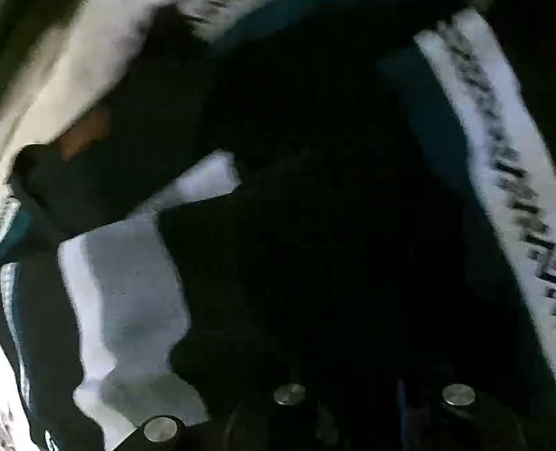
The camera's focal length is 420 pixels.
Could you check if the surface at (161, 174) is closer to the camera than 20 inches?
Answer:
yes
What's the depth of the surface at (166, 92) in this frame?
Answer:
7.6 inches
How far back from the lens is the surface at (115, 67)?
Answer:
8.8 inches
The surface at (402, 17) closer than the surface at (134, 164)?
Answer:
yes
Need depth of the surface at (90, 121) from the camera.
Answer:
8.9 inches
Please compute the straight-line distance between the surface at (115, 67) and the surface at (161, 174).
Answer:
3.5 inches
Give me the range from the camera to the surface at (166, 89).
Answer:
7.6 inches
